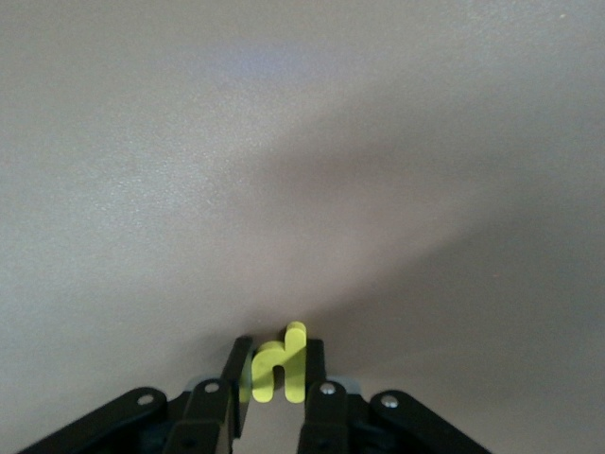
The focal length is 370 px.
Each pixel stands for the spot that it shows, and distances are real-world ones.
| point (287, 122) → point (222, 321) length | 8.8 cm |
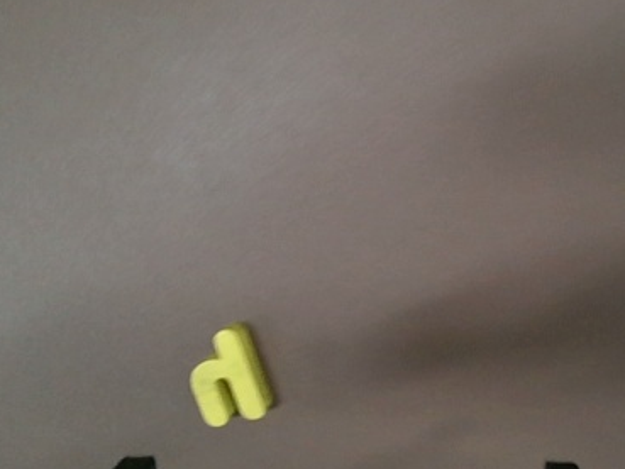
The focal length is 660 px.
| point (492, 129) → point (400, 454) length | 11.4 cm |
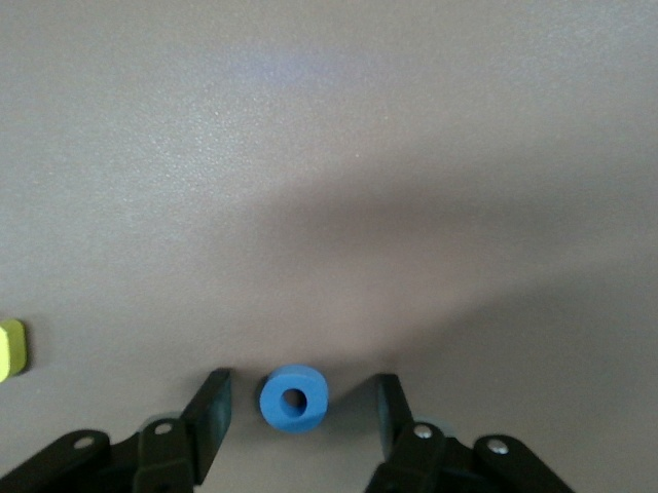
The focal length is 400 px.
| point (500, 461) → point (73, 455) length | 10.8 cm |
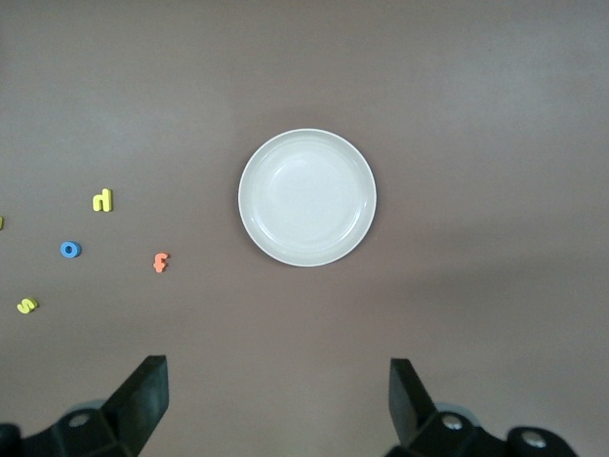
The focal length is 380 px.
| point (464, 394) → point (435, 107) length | 46.6 cm |
